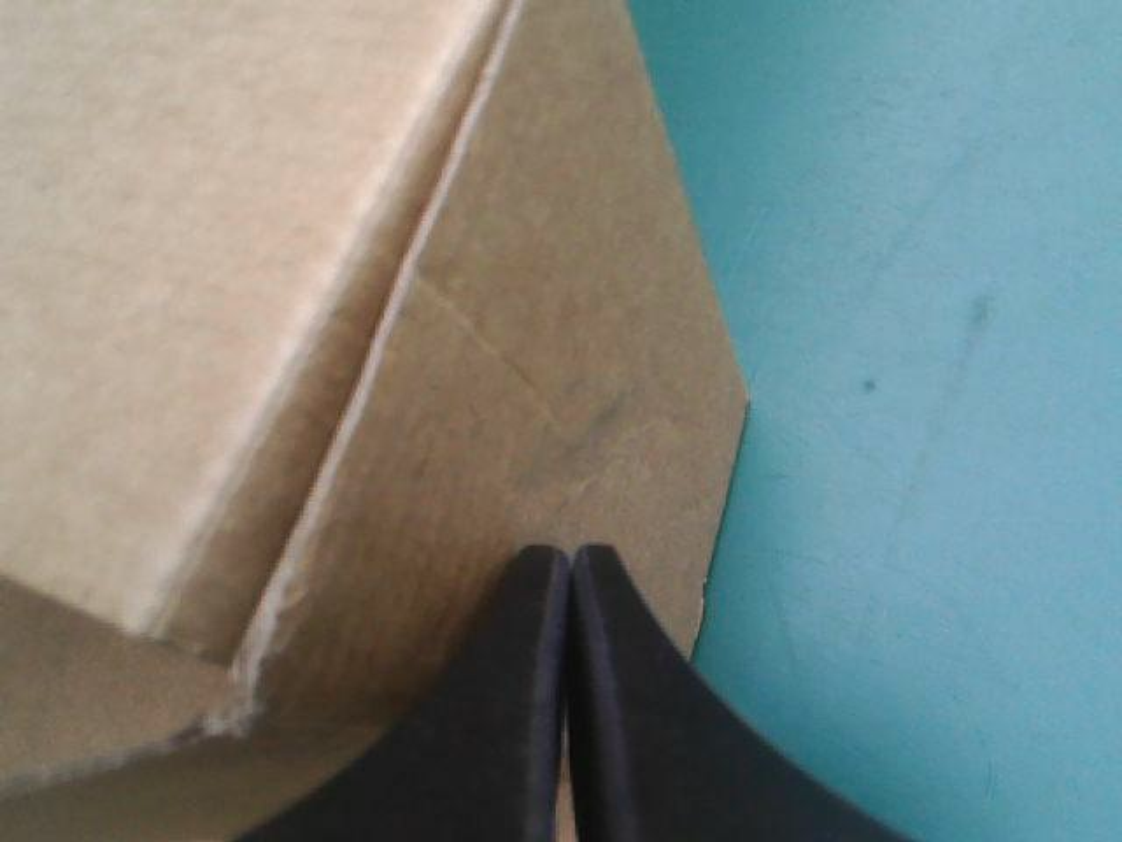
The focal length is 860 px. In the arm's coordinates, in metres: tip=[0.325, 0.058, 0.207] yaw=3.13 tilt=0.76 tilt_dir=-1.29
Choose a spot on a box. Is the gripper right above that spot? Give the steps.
Box: at (360, 320)
Where the gripper would land: (685, 657)
Error right in the image ≈ -0.005 m
Error up in the image ≈ 0.020 m
Image right, in the arm's axes = (cos(yaw), sin(yaw)) = (cos(3.13), sin(3.13)) = (-1.000, 0.012)
Image up, in the arm's axes = (-sin(yaw), cos(yaw)) = (-0.012, -1.000)
Move = error right × image right + error up × image up = -0.005 × (-1.000, 0.012) + 0.020 × (-0.012, -1.000) = (0.005, -0.020) m
New position = tip + move = (0.325, 0.058) + (0.005, -0.020) = (0.330, 0.038) m
Length of the move = √(0.005² + (-0.020)²) = 0.021 m
Lined up (within 0.02 m)? 0.021 ≥ 0.02, so no
